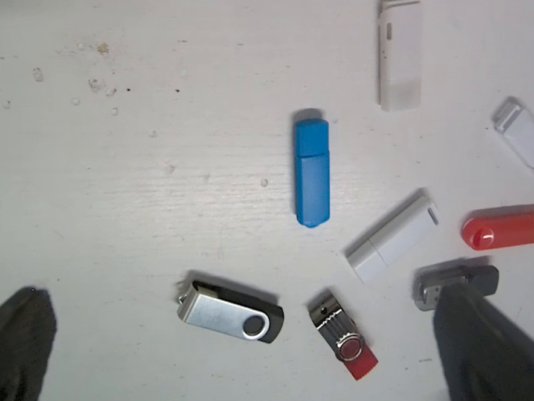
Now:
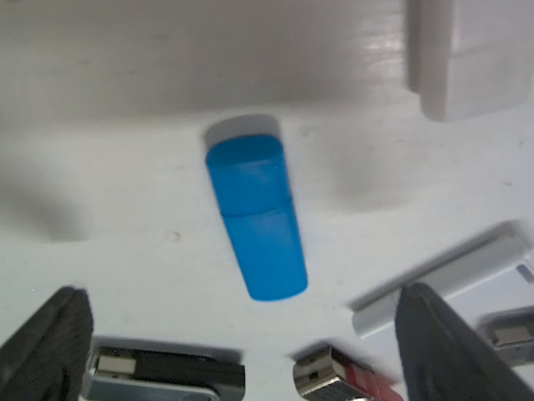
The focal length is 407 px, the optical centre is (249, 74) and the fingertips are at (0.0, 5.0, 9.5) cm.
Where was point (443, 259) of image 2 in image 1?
[393, 214]
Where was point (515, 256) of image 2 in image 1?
[426, 205]
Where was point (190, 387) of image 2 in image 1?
[252, 310]
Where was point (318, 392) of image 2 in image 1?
[327, 326]
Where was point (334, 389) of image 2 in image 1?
[337, 322]
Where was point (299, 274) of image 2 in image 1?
[326, 206]
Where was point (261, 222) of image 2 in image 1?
[315, 162]
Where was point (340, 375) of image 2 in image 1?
[340, 311]
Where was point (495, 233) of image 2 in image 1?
[416, 195]
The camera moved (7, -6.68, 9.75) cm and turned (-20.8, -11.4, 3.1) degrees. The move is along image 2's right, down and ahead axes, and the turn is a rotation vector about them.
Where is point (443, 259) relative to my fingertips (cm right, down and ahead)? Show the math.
In image 1: (393, 214)
Lens distortion: small
Without the rotation = (393, 214) rotated by (20.8, 11.4, -3.1) degrees = (486, 56)
Parallax in y = 56 - 259 = -203 px
Pixels from centre = 56 - 74 = -18 px
Depth = (focal length * move down - pixels from centre * move ahead) / parallax = (407 * (-6.68) - (-18) * 9.75) / (-203) = (-2718.76 - (-175.5)) / (-203) = -2543.26 / (-203) = 12.5 cm
Right of the camera ~ 6.0 cm
Down from the camera ~ 5.3 cm
From the fingertips = (right, down, depth) - fingertips = (6.0, 5.3, 12.5) - (0.0, 5.0, 9.5) = (6.0, 0.3, 3.0) cm
If I closed now, would that point be between the fingertips? no
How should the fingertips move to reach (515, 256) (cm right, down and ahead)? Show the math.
In image 1: (426, 205)
Lens distortion: small
Without the rotation = (426, 205) rotated by (20.8, 11.4, -3.1) degrees = (525, 46)
Parallax in y = 46 - 256 = -210 px
Pixels from centre = 46 - 74 = -28 px
Depth = (focal length * move down - pixels from centre * move ahead) / parallax = (407 * (-6.68) - (-28) * 9.75) / (-210) = (-2718.76 - (-273)) / (-210) = -2445.76 / (-210) = 11.6 cm
Right of the camera ~ 7.6 cm
Down from the camera ~ 4.9 cm
From the fingertips = (right, down, depth) - fingertips = (7.6, 4.9, 11.6) - (0.0, 5.0, 9.5) = (7.6, -0.1, 2.1) cm
If I closed now, would that point be between the fingertips? no
